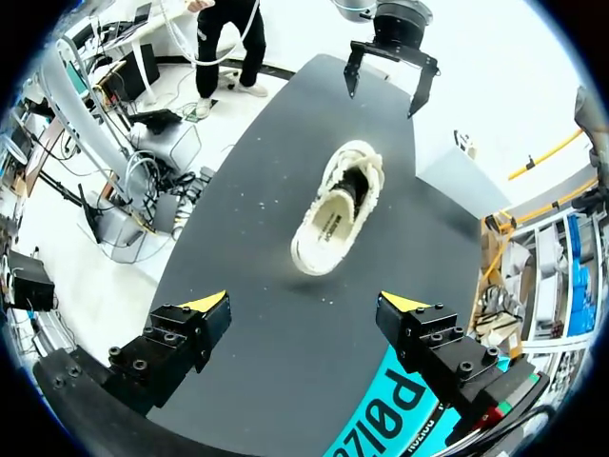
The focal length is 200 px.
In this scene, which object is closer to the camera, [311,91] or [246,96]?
[311,91]

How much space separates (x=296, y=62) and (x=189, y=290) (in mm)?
1833

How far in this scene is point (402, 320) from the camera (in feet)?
0.240

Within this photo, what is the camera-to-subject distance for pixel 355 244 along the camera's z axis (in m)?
0.339

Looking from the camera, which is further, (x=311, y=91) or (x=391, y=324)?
(x=311, y=91)

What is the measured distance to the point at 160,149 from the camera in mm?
763

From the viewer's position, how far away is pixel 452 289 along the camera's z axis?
35.9 cm

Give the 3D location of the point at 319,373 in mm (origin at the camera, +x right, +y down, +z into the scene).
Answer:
(24, 244, 265)

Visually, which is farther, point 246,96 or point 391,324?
point 246,96

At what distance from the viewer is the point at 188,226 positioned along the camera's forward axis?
291 mm

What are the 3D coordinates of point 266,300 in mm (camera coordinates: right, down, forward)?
(-57, 113, 285)

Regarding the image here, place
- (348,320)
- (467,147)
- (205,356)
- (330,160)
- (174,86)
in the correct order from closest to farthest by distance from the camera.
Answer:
(205,356) → (348,320) → (330,160) → (467,147) → (174,86)

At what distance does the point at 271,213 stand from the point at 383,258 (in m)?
0.212

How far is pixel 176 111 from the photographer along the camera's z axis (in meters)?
1.176

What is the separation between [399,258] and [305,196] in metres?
0.211

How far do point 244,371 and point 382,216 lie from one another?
0.367 meters

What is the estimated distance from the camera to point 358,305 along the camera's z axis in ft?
1.018

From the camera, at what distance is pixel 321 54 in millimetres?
519

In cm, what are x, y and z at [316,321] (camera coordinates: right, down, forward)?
(1.9, 15.1, 29.1)

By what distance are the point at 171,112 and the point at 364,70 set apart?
0.839m

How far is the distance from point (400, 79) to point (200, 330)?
1.370 metres

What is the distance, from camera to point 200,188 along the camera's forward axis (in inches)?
36.33

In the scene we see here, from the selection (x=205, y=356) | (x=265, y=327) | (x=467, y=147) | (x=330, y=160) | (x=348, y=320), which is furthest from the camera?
(x=467, y=147)
